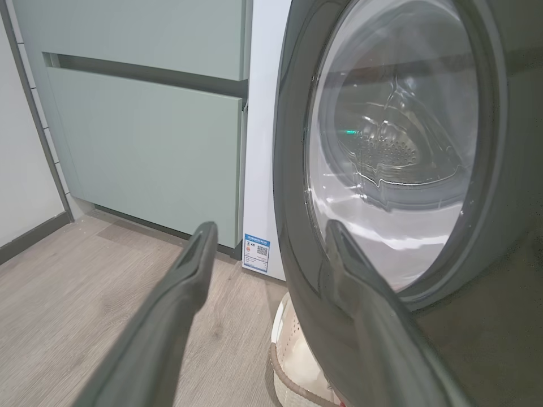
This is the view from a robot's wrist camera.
<question>Guess how far the point at 139,72 is from the lens.</question>
<answer>About 22.6 inches</answer>
<question>Guess how far the point at 48,53 is from the lens.</question>
<answer>About 25.2 inches</answer>
<question>Guess how far the point at 2,114 is from the lens.</question>
<answer>About 26.3 inches</answer>
<question>Guess how far the point at 207,365 is from the lens.</question>
<answer>About 23.0 inches</answer>
<question>Guess how far the point at 289,336 is from the lens.</question>
<answer>About 23.8 inches</answer>
